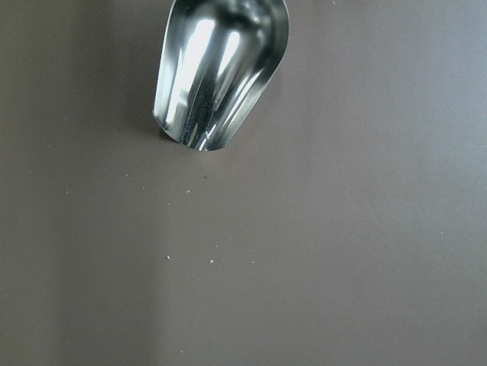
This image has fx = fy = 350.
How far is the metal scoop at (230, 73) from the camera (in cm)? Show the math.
Actual size ≈ 8.9 cm
Edges: (160, 62), (269, 79)
Apparent size = √((269 − 160)² + (79 − 62)²) = 110 px
Distance from the camera = focal length × actual size / apparent size = 350 × 8.9 / 110 = 28.3 cm
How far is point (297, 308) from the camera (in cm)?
32.9
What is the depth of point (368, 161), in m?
0.331
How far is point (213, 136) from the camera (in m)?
0.301
